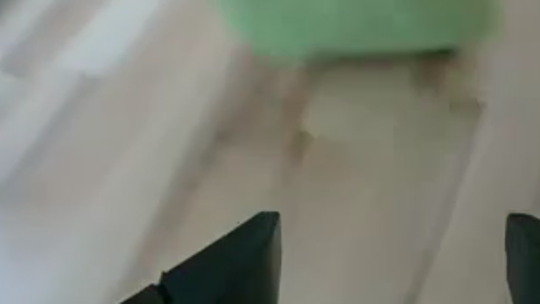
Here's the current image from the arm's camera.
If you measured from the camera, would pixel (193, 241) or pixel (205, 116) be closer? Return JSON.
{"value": "pixel (193, 241)"}
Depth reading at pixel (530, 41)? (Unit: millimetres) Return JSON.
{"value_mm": 288}
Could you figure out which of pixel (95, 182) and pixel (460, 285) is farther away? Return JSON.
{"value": "pixel (95, 182)"}
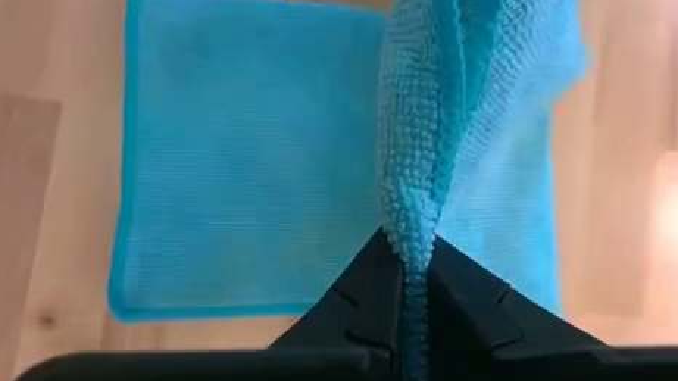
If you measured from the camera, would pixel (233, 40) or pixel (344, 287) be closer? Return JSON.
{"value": "pixel (344, 287)"}
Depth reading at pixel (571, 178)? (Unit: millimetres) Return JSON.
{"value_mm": 252}
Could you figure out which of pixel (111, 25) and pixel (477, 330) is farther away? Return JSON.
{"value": "pixel (111, 25)"}
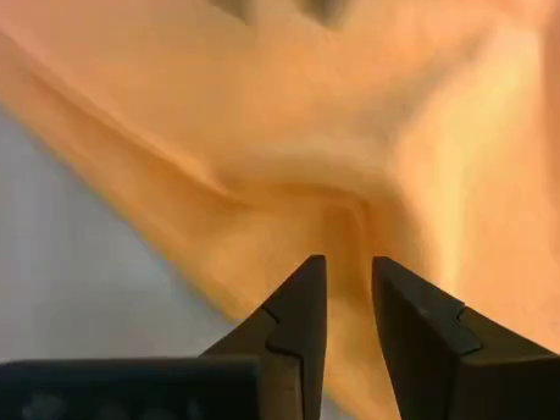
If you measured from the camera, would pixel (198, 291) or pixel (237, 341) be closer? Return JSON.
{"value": "pixel (237, 341)"}
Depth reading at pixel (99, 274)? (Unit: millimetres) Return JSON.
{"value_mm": 136}
